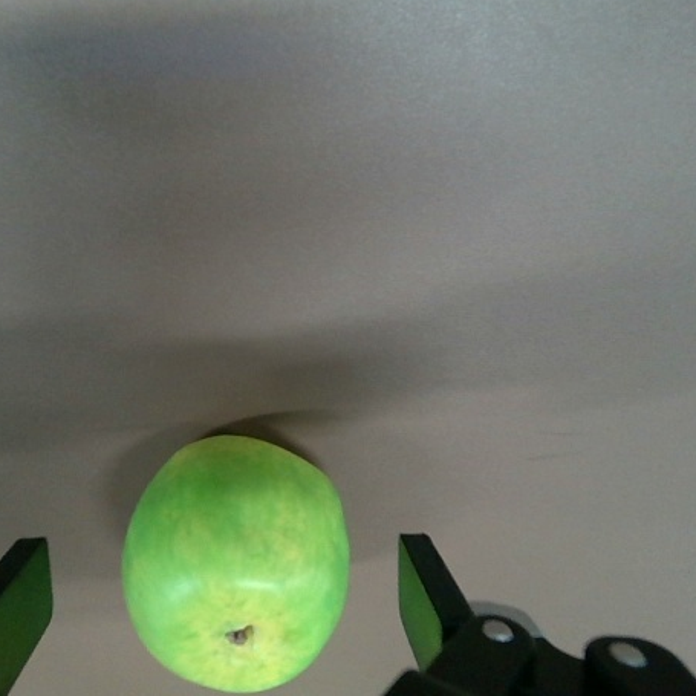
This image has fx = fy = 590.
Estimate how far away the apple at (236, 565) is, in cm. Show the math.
True size ≈ 8.2 cm
Edges: (164, 666), (311, 461)
Size in the image = √((311 - 164)² + (666 - 461)²) = 252 px
Depth = focal length · true size / size in the image = 590 · 8.2 / 252 = 19.2 cm
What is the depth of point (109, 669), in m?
0.295
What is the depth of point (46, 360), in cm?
21.5
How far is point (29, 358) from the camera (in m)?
0.215
